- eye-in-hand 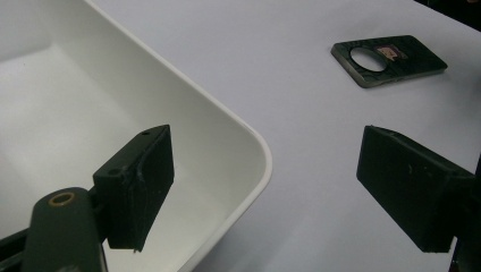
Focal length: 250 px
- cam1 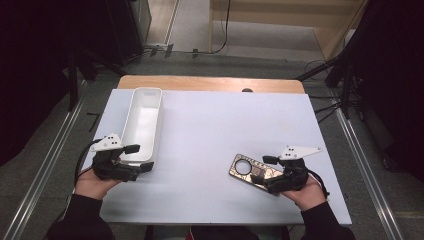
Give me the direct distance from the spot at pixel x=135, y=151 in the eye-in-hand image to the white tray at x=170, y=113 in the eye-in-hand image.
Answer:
90 millimeters.
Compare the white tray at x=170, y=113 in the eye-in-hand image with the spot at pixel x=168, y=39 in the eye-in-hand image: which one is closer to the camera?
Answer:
The white tray at x=170, y=113 in the eye-in-hand image.
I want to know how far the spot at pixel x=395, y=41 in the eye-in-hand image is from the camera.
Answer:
360 millimeters.
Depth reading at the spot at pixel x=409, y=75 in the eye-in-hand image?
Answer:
320 millimeters.
